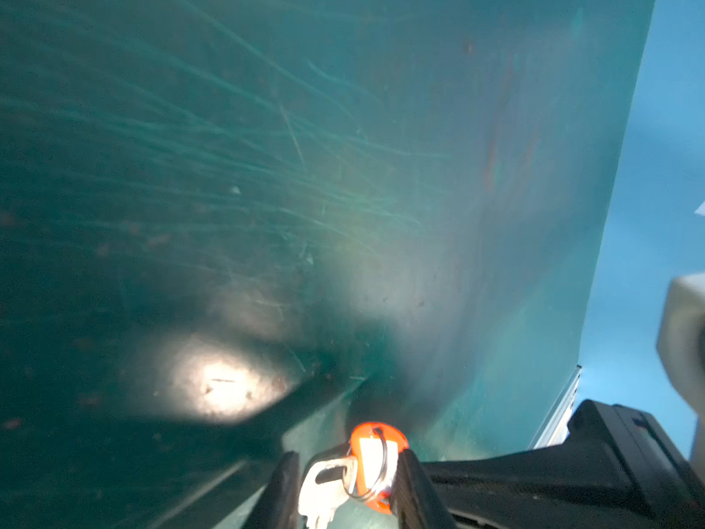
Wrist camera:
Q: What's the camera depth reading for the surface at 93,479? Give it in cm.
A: 5.7cm
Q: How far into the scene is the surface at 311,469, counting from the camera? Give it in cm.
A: 9.6cm
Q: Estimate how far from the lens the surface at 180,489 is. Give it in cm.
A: 7.0cm
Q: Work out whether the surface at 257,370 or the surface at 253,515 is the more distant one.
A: the surface at 257,370
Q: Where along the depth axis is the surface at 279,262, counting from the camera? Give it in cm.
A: 8.0cm
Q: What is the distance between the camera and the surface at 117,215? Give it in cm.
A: 5.6cm
